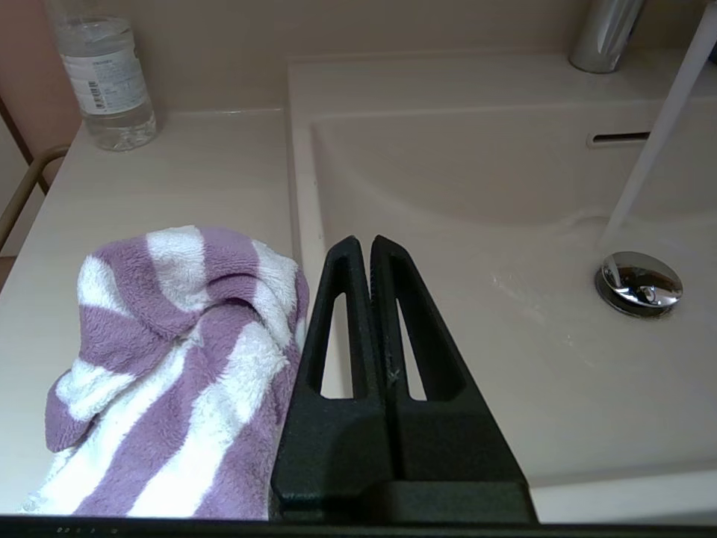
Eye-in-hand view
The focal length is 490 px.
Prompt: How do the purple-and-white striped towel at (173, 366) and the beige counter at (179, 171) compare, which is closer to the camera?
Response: The purple-and-white striped towel is nearer.

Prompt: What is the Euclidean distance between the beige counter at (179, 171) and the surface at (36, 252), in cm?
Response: Best guess: 14.2 cm.

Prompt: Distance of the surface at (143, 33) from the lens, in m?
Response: It's roughly 0.483 m from the lens.

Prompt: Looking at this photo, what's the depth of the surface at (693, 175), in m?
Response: Roughly 0.508 m from the viewpoint.

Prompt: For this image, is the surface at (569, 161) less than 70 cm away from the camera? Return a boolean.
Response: True

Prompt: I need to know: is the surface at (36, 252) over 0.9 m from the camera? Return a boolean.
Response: False

